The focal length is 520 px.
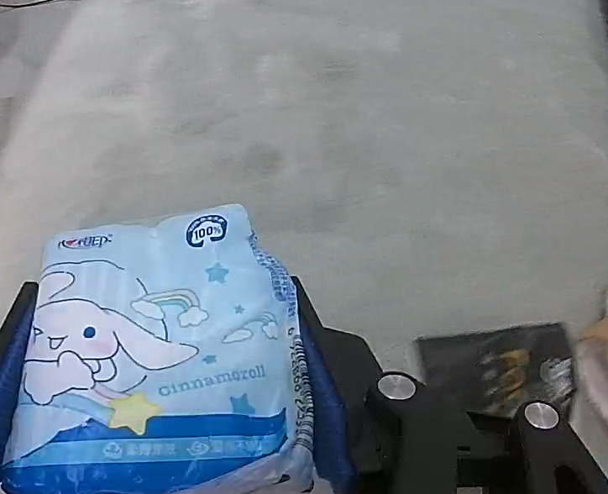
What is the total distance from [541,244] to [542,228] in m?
0.01

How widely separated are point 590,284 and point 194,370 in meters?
0.22

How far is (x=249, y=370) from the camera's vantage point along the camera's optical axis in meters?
0.09

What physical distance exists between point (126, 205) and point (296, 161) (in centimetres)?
8.4

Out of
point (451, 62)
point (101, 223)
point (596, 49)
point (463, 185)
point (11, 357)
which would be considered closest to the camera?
point (11, 357)

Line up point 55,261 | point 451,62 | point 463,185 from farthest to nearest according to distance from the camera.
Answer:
point 451,62 > point 463,185 > point 55,261

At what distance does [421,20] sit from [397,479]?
33.1 cm

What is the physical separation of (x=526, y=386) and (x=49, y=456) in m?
0.17

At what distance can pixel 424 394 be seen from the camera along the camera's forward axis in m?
0.09

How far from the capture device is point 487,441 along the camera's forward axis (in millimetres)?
80

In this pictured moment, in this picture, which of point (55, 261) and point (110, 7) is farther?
point (110, 7)

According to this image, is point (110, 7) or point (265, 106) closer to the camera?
point (265, 106)

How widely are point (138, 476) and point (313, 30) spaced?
0.30m

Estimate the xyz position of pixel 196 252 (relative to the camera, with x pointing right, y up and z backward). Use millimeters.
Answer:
(-24, -1, -113)

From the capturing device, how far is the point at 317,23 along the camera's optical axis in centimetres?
31.5

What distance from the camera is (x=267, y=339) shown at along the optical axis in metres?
0.10

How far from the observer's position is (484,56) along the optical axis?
0.32 m

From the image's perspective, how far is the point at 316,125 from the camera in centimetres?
26.5

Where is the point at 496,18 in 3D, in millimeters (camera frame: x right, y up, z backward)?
(157, 161, -348)

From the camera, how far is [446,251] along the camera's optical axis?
0.23m

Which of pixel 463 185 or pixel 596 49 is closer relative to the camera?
pixel 463 185

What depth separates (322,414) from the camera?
88 millimetres

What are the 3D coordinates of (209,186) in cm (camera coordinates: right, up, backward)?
(-4.4, 2.8, -23.7)
